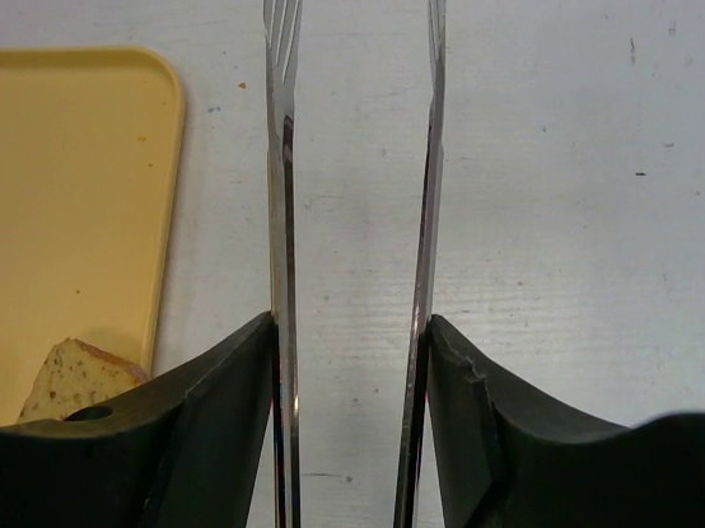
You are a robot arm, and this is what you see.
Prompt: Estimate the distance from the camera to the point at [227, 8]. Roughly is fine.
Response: The depth of the point at [227, 8] is 29 cm.

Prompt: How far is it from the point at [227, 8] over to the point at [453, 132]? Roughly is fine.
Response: The point at [227, 8] and the point at [453, 132] sit about 15 cm from each other.

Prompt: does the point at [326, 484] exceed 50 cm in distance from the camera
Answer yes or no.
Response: no

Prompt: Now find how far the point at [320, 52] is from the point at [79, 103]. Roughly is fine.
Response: Between the point at [79, 103] and the point at [320, 52], the distance is 14 cm.

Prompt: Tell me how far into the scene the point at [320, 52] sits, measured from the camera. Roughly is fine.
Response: The point at [320, 52] has a depth from the camera of 28 cm.

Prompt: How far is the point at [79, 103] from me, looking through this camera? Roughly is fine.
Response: Seen from the camera, the point at [79, 103] lies at a depth of 28 cm.

